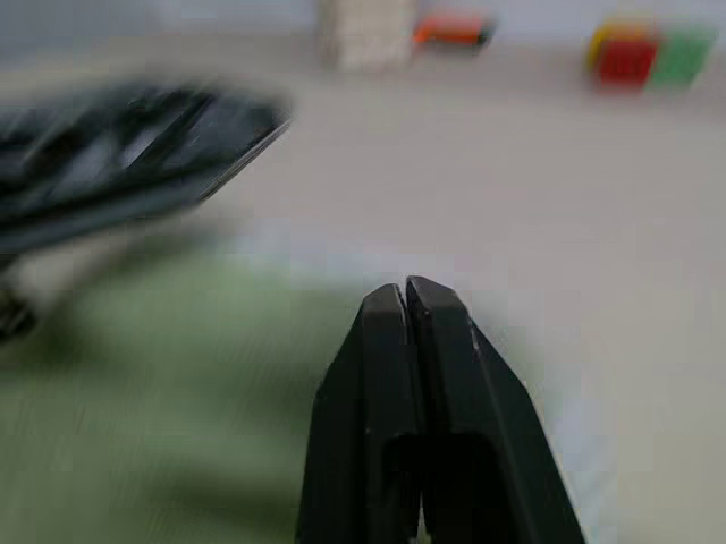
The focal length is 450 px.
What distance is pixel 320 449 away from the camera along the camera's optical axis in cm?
5.9

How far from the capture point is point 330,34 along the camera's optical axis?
16.70 inches

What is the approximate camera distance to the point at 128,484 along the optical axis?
0.119m

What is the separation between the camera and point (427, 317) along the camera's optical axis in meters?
0.075

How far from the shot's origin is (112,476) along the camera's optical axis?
0.121 metres

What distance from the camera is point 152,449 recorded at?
0.409 feet

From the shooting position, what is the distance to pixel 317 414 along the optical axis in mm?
63

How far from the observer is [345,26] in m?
0.422

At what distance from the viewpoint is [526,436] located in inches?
2.36

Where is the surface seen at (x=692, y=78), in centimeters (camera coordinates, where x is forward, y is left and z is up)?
(35.4, -26.4, 15.4)
